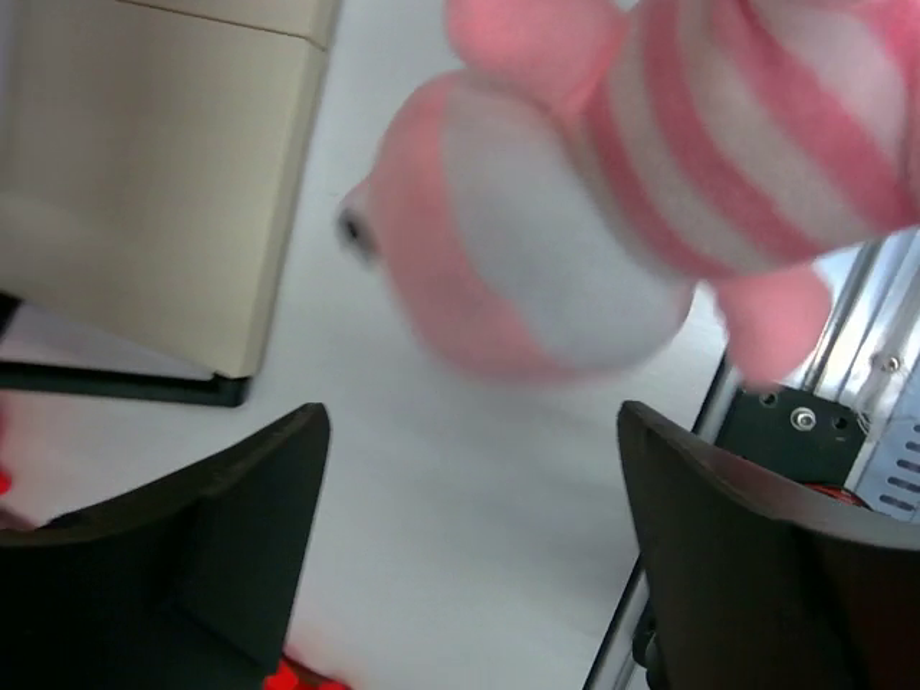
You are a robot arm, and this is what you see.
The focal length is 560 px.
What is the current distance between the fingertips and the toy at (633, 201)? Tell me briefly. The separation between the fingertips and the toy at (633, 201) measures 67 millimetres.
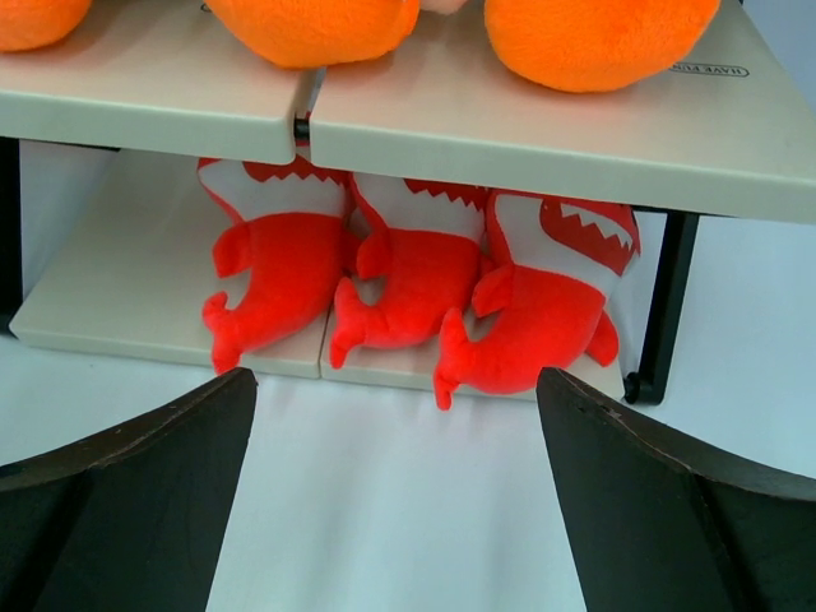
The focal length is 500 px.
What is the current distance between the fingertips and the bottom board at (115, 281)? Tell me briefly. The separation between the fingertips and the bottom board at (115, 281) measures 336 millimetres.
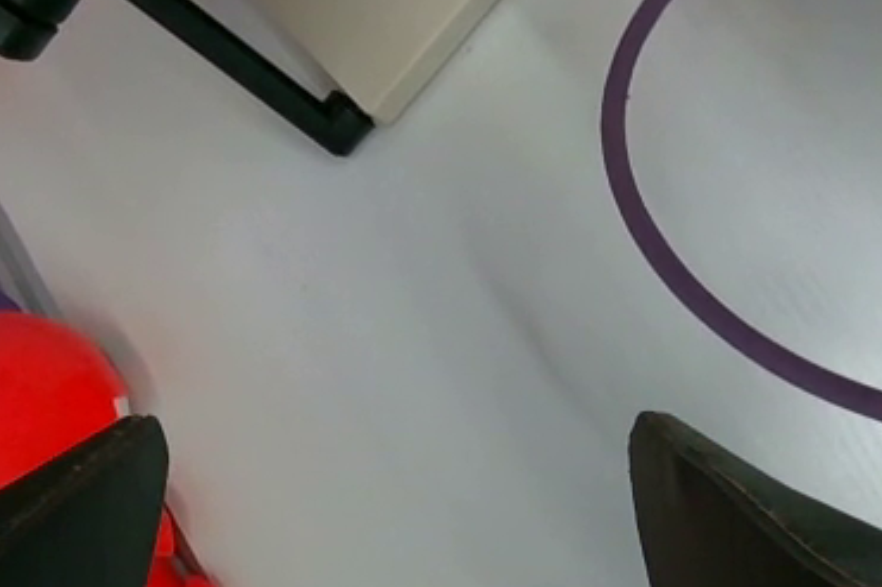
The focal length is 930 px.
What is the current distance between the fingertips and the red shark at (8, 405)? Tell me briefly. The separation between the fingertips and the red shark at (8, 405) measures 339 millimetres.
